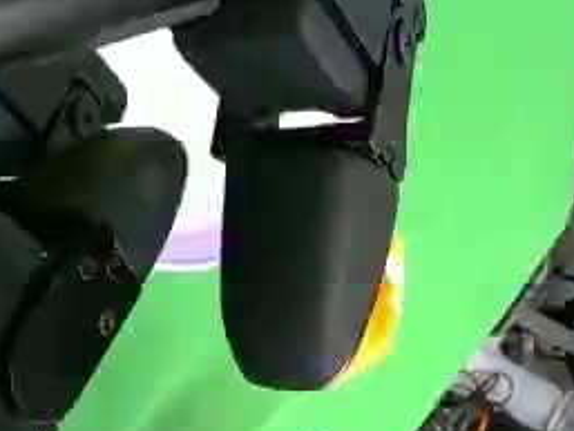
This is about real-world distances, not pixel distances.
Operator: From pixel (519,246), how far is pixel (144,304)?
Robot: 46.0 cm
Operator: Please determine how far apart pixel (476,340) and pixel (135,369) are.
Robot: I'd say 44.8 cm.
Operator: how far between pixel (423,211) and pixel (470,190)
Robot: ~6.3 cm
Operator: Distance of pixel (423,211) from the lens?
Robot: Looks like 54.3 cm.
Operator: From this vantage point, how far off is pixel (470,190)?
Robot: Around 59.0 cm.
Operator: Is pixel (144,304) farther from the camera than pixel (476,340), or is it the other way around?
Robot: Pixel (476,340) is more distant.
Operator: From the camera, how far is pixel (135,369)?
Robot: Pixel (135,369) sits about 36.5 cm away.
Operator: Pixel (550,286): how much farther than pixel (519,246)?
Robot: That's about 241.9 cm.
